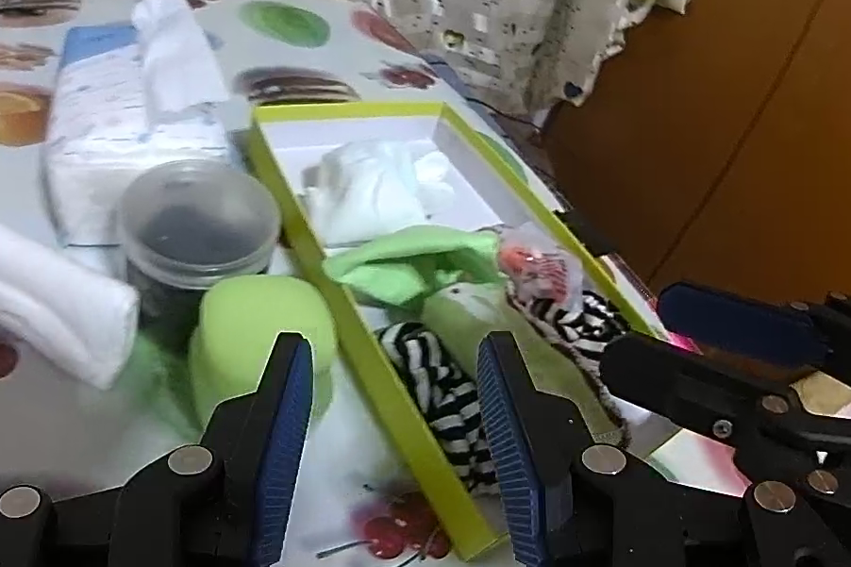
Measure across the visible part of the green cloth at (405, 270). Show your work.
Real size ≈ 7.1 cm
Opposite edges: (347, 288), (498, 242)
Apparent size = √((498 − 347)² + (288 − 242)²) = 158 px
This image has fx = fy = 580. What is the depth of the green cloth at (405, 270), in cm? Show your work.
Distance = focal length × real size / apparent size = 580 × 7.1 / 158 = 26.1 cm
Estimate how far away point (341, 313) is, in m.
0.27
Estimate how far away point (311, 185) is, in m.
0.36
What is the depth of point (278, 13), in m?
0.56
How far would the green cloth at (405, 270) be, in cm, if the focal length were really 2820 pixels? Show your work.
Distance = focal length × real size / apparent size = 2820 × 7.1 / 158 = 126.7 cm
